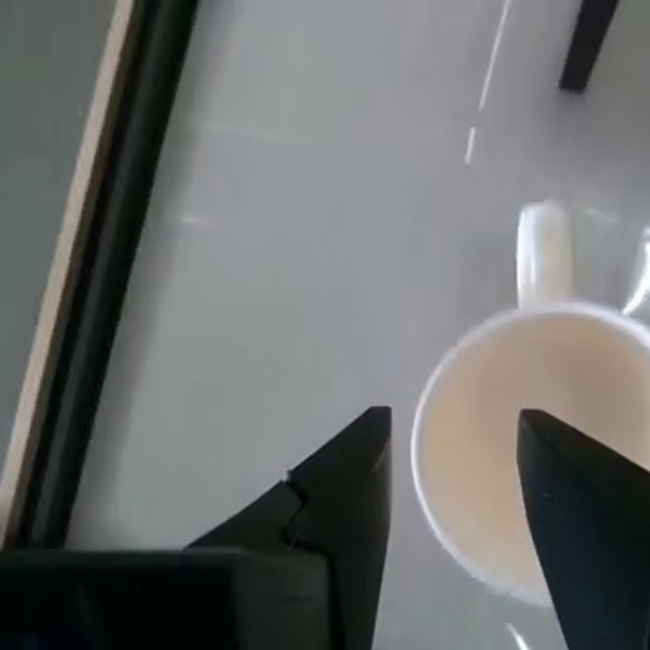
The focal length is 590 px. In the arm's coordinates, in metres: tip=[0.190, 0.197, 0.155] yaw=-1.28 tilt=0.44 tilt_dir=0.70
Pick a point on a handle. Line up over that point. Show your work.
Handle: at (546, 277)
Going straight down, the gripper lands at: (480, 407)
Gap right in the picture ≈ 0.020 m
Gap up in the picture ≈ 0.039 m
Picture right, in the arm's axes = (cos(yaw), sin(yaw)) = (cos(-1.28), sin(-1.28)) = (0.287, -0.958)
Picture up, in the arm's axes = (-sin(yaw), cos(yaw)) = (0.958, 0.287)
Move = gap right × picture right + gap up × picture up = 0.020 × (0.287, -0.958) + 0.039 × (0.958, 0.287) = (0.043, -0.008) m
Goal = tip + move = (0.190, 0.197) + (0.043, -0.008) = (0.233, 0.189) m
Length of the move = √(0.043² + (-0.008)²) = 0.044 m
Lined up already (within 0.02 m)? 0.044 ≥ 0.02, so no
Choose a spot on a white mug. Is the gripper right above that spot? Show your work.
White mug: at (562, 358)
Going straight down, the gripper lands at: (480, 407)
Gap right in the picture ≈ 0.024 m
Gap up in the picture ≈ 0.015 m
Picture right, in the arm's axes = (cos(yaw), sin(yaw)) = (cos(-1.28), sin(-1.28)) = (0.287, -0.958)
Picture up, in the arm's axes = (-sin(yaw), cos(yaw)) = (0.958, 0.287)
Move = gap right × picture right + gap up × picture up = 0.024 × (0.287, -0.958) + 0.015 × (0.958, 0.287) = (0.021, -0.019) m
Goal = tip + move = (0.190, 0.197) + (0.021, -0.019) = (0.211, 0.178) m
Length of the move = √(0.021² + (-0.019)²) = 0.028 m
Lined up (within 0.02 m)? 0.028 ≥ 0.02, so no
